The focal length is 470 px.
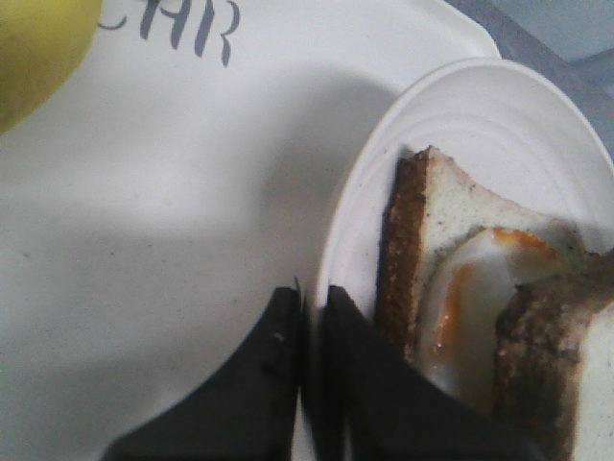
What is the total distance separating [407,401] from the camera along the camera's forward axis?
0.070 metres

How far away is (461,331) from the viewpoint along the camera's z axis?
6.01 inches

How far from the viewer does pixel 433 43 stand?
32.2 cm

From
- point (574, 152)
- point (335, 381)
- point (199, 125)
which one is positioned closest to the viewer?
point (335, 381)

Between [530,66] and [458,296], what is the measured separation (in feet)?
1.252

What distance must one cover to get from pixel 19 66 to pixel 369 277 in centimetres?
11.6

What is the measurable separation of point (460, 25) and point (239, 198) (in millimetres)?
233

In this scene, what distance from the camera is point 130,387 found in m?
0.149

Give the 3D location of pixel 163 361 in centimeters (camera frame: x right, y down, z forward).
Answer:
(-4.8, 5.1, 15.7)

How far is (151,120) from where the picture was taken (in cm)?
16.9

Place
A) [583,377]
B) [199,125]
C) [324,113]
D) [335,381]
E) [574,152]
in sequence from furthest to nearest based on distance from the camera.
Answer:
[324,113] > [574,152] > [199,125] > [583,377] > [335,381]

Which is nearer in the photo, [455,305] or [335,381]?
[335,381]

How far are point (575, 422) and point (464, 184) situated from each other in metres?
0.080

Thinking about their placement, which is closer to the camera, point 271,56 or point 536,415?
point 536,415

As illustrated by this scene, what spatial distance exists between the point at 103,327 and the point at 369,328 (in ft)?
0.298

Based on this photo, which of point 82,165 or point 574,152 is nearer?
point 82,165

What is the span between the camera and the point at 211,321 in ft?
0.565

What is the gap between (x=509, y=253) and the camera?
17.1 centimetres

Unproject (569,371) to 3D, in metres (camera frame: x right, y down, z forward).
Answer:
(0.075, 0.046, 0.136)

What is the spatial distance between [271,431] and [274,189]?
0.484 ft

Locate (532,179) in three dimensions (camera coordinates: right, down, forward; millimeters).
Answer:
(100, -13, 210)

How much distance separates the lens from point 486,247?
0.168 meters

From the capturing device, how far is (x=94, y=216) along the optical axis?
0.150 metres
